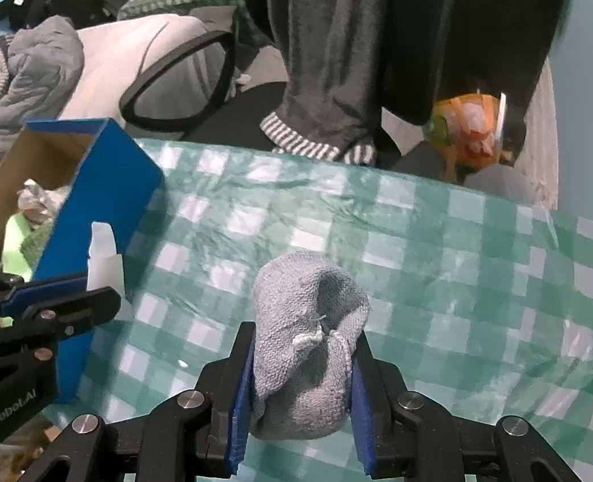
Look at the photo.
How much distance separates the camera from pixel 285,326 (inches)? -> 3.9
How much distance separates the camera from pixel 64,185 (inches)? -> 17.8
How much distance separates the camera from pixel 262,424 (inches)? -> 3.9
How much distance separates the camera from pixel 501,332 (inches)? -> 10.0
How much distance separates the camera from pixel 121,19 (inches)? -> 59.7
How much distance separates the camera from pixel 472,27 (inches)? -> 28.9
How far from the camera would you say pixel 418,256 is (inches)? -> 11.8
